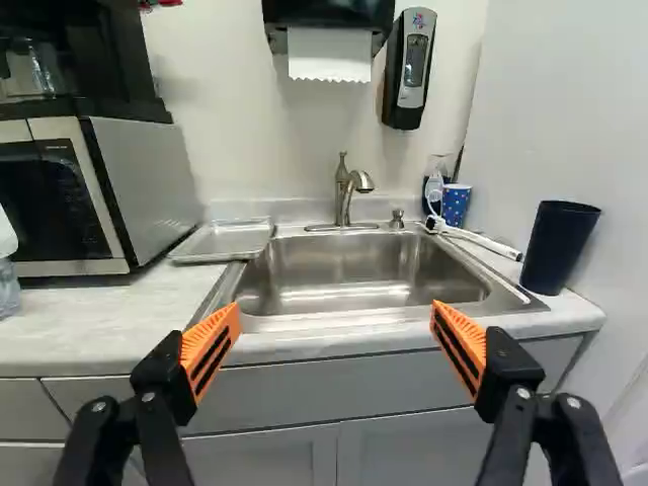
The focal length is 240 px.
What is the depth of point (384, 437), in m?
0.477
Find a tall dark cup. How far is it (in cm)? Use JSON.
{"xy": [563, 225], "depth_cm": 40.5}
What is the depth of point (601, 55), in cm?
39.5
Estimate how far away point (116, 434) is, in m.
0.101
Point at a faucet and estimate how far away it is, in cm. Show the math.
Pixel: (342, 177)
Edges: (338, 163), (341, 227)
Size in the image = sqrt((341 - 338)^2 + (227 - 163)^2) = 64 px
Actual size: about 20.2 cm
Depth = focal length * actual size / size in the image = 240 * 20.2 / 64 = 75.8 cm
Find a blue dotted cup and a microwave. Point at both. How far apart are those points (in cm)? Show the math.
Blue dotted cup: pixel (456, 192), depth: about 75.1 cm
Microwave: pixel (97, 191), depth: about 42.5 cm
Gap in the image plane: about 80.7 cm
Depth gap = 75.1 - 42.5 = 32.6 cm
Distance = sqrt(gap in the image plane^2 + depth gap^2) = sqrt(80.7^2 + 32.6^2) = 87.0 cm
